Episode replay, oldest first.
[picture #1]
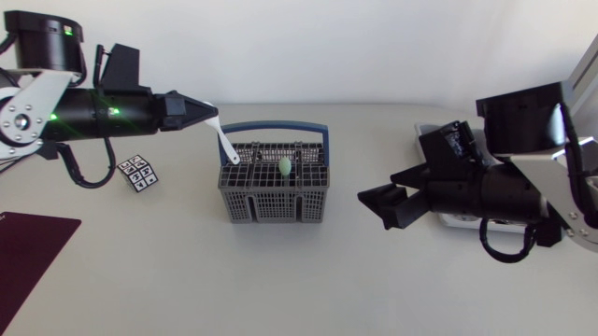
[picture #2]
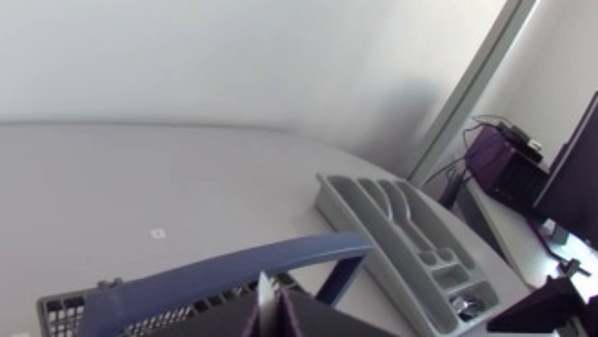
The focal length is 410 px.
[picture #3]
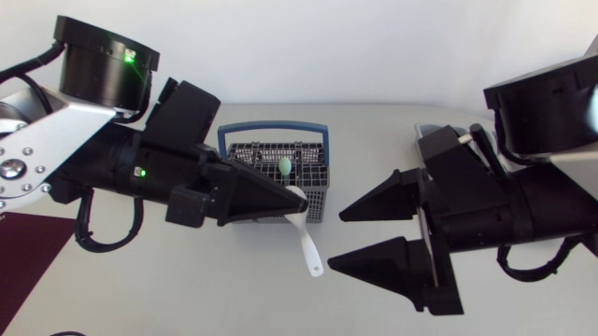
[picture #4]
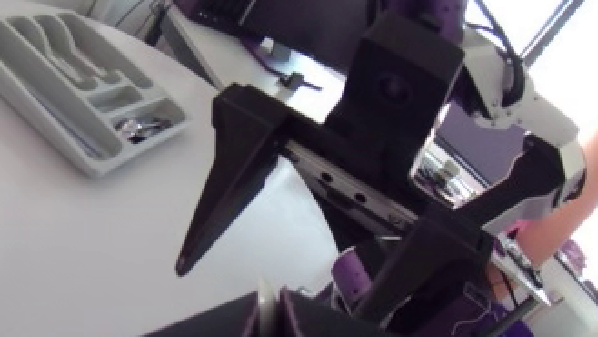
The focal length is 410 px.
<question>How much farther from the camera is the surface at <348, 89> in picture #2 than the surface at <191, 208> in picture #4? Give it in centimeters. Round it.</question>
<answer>50 centimetres.</answer>
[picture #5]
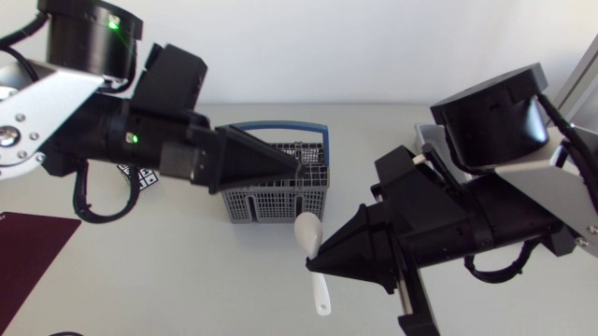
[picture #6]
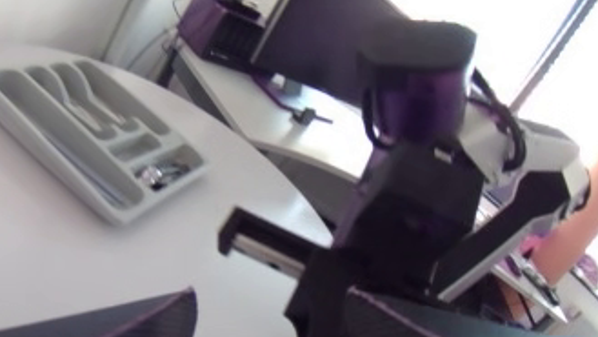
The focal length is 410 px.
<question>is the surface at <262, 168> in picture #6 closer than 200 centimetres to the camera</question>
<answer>Yes.</answer>
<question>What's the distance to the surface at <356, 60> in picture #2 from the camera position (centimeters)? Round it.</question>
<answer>102 centimetres.</answer>
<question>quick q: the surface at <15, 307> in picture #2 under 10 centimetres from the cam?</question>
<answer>No.</answer>
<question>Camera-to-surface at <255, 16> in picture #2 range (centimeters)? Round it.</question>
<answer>74 centimetres.</answer>
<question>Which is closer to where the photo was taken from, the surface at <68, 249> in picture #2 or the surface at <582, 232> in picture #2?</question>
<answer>The surface at <68, 249> in picture #2.</answer>
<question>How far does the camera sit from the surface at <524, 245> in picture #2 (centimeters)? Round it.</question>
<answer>119 centimetres.</answer>
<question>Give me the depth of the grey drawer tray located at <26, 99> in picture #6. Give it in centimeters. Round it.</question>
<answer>57 centimetres.</answer>
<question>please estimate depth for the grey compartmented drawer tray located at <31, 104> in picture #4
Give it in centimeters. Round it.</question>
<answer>45 centimetres.</answer>
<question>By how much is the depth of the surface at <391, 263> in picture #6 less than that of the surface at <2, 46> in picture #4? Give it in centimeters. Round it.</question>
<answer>34 centimetres.</answer>
